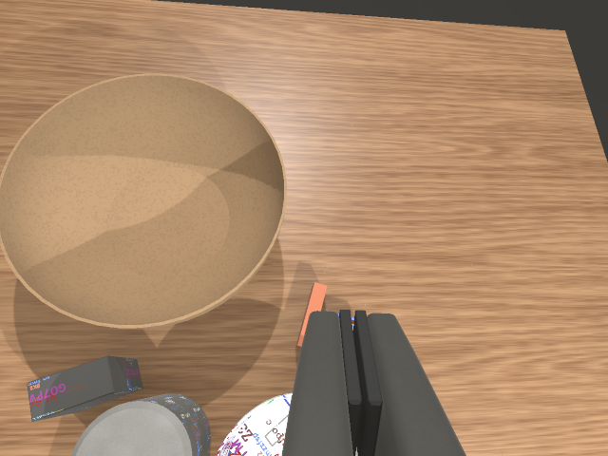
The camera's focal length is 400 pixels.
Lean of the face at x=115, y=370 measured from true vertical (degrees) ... 0
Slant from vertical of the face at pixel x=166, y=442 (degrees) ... 90
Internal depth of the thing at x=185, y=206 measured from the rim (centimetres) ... 8
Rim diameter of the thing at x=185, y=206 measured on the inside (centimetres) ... 23
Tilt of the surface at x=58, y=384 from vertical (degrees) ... 90
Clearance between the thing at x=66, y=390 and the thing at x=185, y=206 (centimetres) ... 2
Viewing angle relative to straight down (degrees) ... 21
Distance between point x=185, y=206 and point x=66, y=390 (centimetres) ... 20
